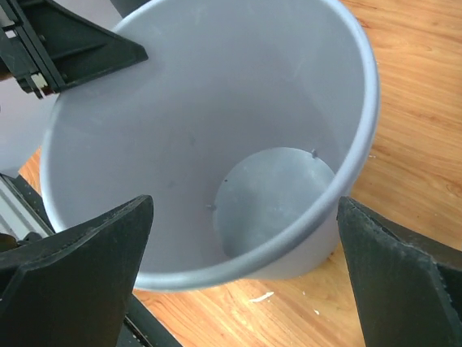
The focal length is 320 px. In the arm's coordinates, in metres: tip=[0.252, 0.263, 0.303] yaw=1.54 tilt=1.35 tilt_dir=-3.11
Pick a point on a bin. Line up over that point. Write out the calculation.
Bin: at (203, 132)
Where the gripper would land: (314, 279)
Error right in the image ≈ -0.107 m
Error up in the image ≈ 0.156 m
Image right, in the arm's axes = (cos(yaw), sin(yaw)) = (cos(1.54), sin(1.54)) = (0.031, 1.000)
Image up, in the arm's axes = (-sin(yaw), cos(yaw)) = (-1.000, 0.031)
Move = error right × image right + error up × image up = -0.107 × (0.031, 1.000) + 0.156 × (-1.000, 0.031) = (-0.159, -0.102) m
New position = tip + move = (0.252, 0.263) + (-0.159, -0.102) = (0.093, 0.161) m
Distance to move = √((-0.159)² + (-0.102)²) = 0.189 m
Already lined up (within 0.02 m)? 0.189 ≥ 0.02, so no
